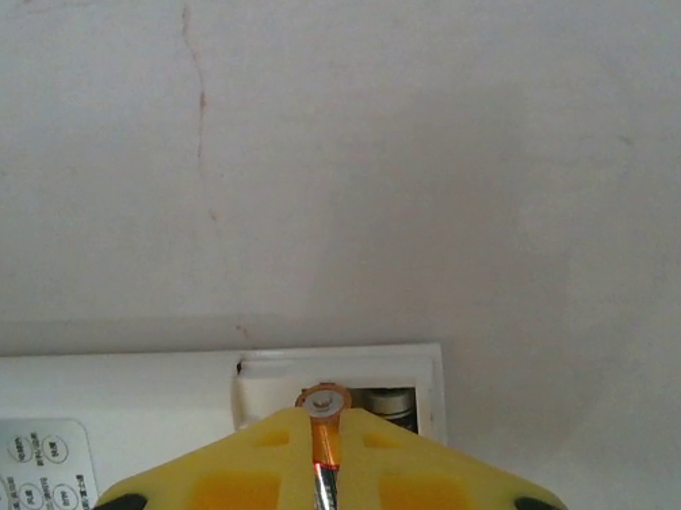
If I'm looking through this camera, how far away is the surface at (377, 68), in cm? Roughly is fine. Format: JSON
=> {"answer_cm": 10}
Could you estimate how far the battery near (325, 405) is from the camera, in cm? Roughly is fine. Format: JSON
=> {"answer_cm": 9}
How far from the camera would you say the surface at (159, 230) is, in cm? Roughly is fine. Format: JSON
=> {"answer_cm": 11}
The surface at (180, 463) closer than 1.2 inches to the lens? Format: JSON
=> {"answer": false}
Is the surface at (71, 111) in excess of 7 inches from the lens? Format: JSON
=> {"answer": false}
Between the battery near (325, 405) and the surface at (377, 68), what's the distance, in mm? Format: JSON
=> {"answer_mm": 61}
